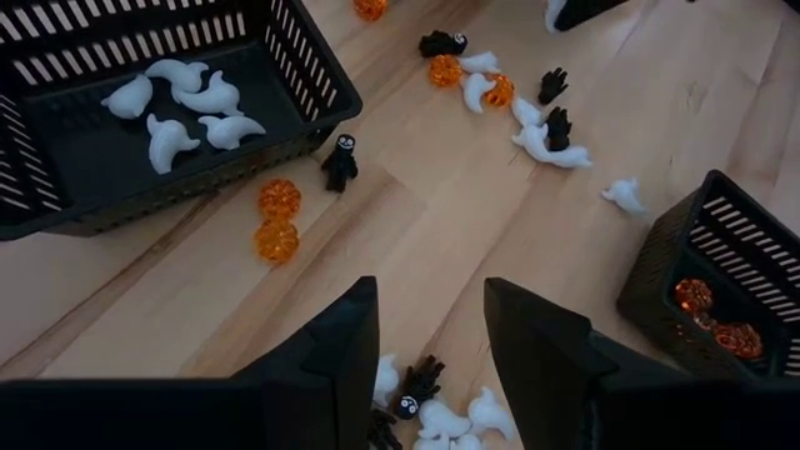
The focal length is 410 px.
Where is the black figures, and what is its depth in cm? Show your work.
Position in the image: (338, 159)
Endpoints: (339, 135), (339, 193)
Apparent span = 193 − 135 = 58 px
True span ≈ 3.4 cm
Distance = focal length × true span ÷ apparent span = 410 × 3.4 ÷ 58 = 24.0 cm
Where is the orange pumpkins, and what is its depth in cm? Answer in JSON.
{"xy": [278, 199], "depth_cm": 22.1}
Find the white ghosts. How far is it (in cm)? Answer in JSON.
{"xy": [218, 96], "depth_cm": 22.6}
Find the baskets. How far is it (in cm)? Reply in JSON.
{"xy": [75, 188], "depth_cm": 19.8}
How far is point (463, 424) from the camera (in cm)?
21.0
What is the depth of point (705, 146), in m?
0.349
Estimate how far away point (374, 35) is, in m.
0.287
